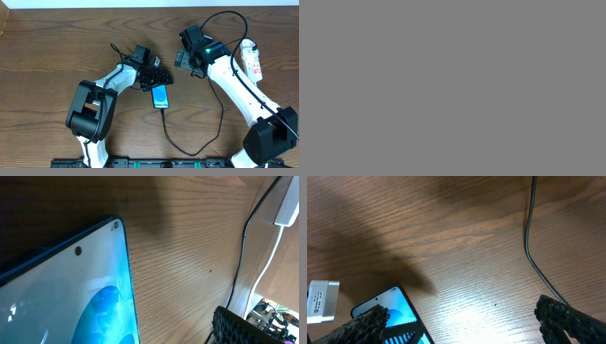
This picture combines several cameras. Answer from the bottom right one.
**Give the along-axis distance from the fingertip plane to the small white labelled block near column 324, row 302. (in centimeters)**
4.9

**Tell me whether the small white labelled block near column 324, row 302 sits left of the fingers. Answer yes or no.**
yes

